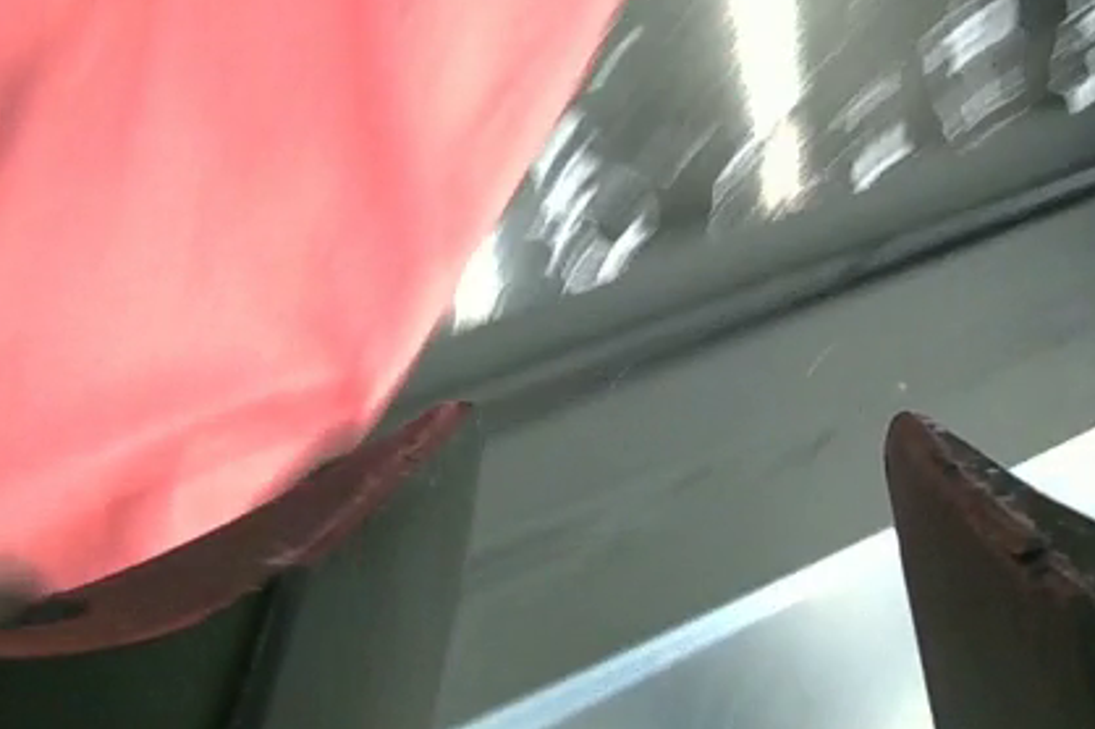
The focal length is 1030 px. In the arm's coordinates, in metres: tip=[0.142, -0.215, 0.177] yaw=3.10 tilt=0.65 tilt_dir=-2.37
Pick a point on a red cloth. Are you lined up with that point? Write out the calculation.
Red cloth: at (187, 169)
Where the gripper would land, going straight down: (411, 153)
Gap right in the image ≈ -0.057 m
Gap up in the image ≈ 0.004 m
Image right, in the arm's axes = (cos(yaw), sin(yaw)) = (cos(3.10), sin(3.10)) = (-0.999, 0.042)
Image up, in the arm's axes = (-sin(yaw), cos(yaw)) = (-0.042, -0.999)
Move = gap right · image right + gap up · image up = -0.057 · (-0.999, 0.042) + 0.004 · (-0.042, -0.999) = (0.057, -0.006) m
Target = tip + move = (0.142, -0.215) + (0.057, -0.006) = (0.199, -0.221) m
Distance to move = √(0.057² + (-0.006)²) = 0.057 m
Lined up (within 0.02 m)? 0.057 ≥ 0.02, so no
